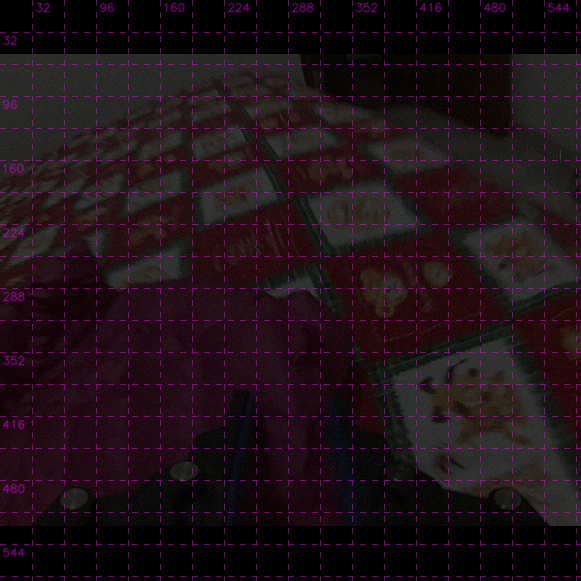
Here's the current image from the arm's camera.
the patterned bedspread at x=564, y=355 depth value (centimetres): 16.4
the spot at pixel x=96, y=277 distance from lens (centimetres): 24.6
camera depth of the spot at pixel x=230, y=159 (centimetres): 43.6
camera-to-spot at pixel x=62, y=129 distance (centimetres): 156.3
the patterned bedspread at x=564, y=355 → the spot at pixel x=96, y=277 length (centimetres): 31.5
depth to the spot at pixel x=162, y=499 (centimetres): 6.4
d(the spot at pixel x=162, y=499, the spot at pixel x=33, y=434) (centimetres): 18.0
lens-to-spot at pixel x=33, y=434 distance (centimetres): 17.4
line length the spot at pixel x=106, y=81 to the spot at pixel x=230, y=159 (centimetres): 169.5
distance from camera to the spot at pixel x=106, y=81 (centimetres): 152.5
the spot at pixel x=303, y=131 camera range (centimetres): 46.0
